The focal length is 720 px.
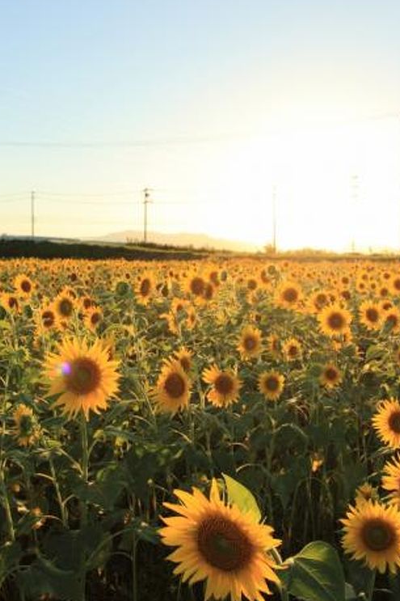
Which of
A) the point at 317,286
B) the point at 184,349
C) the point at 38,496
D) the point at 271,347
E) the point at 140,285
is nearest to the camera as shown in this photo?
the point at 38,496

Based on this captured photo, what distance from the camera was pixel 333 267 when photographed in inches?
605

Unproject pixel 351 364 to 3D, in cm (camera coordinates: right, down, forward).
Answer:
(113, 48, 538)

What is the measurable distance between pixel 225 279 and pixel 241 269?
4.76 m

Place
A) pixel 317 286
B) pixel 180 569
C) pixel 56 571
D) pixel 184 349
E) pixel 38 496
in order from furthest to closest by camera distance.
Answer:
pixel 317 286 → pixel 184 349 → pixel 38 496 → pixel 56 571 → pixel 180 569

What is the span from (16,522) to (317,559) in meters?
2.24

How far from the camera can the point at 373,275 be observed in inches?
443

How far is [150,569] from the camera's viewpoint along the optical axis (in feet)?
12.0

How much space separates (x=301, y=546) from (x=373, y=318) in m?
2.78

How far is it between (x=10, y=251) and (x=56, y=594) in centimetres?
5236

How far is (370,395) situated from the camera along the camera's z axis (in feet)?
15.8

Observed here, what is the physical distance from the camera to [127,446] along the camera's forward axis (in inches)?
159

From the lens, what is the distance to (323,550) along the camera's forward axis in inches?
64.0

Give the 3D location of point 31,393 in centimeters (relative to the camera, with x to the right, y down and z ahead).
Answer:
(-99, 55, 425)

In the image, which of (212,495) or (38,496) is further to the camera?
(38,496)

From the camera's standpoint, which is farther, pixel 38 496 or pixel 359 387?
pixel 359 387

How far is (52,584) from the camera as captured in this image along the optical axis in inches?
97.6

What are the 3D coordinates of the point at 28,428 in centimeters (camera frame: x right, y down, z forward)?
(-74, 55, 313)

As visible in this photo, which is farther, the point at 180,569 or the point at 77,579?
the point at 77,579

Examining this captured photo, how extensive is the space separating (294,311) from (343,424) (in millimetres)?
2336

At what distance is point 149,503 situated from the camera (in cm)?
427

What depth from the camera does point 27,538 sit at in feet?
12.9

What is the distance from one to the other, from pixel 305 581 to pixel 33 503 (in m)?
2.09
